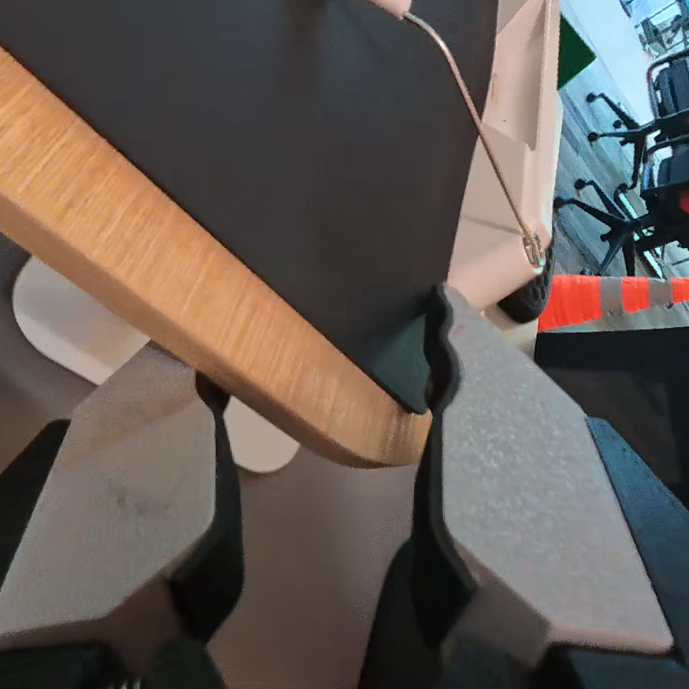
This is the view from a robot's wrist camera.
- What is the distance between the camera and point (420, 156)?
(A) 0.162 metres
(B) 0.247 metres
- (A) 0.162 metres
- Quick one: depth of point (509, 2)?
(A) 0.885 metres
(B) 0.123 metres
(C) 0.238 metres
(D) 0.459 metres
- (C) 0.238 metres
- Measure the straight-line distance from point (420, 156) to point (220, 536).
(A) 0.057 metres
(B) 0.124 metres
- (B) 0.124 metres
